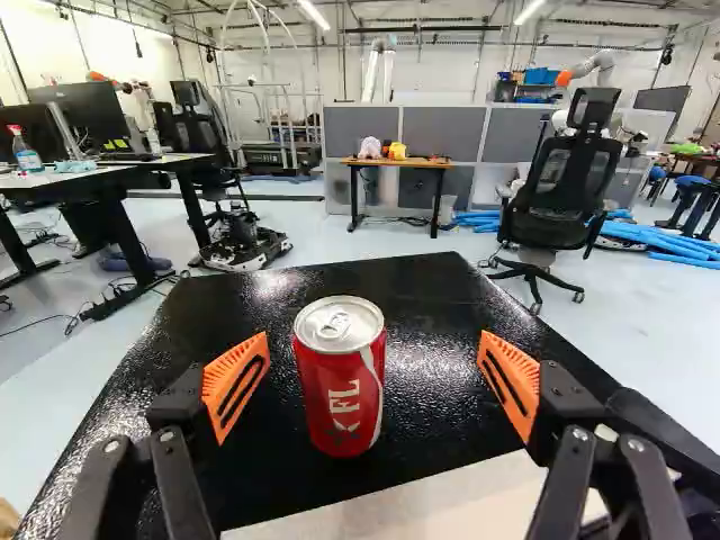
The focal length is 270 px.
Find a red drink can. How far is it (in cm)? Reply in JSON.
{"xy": [340, 376], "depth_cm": 15.4}
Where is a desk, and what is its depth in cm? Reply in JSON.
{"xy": [101, 180], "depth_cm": 124.5}
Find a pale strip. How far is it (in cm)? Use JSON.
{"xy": [417, 500], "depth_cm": 17.3}
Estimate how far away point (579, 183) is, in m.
1.42
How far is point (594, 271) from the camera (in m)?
2.19
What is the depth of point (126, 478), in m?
0.10
